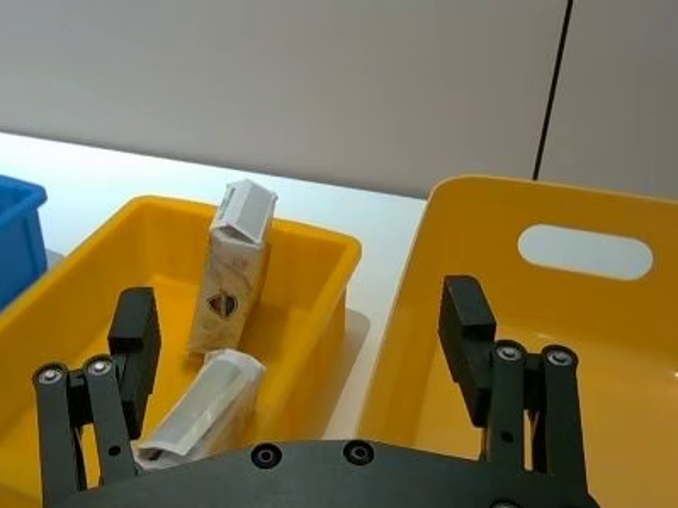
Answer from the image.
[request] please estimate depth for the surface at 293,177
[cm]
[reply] 67.7
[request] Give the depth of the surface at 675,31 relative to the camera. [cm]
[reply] 52.3
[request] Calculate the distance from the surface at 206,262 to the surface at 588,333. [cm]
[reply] 26.7
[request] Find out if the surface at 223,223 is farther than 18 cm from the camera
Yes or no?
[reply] Yes
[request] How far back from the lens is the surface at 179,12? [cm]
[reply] 60.2
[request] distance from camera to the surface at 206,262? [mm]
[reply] 405
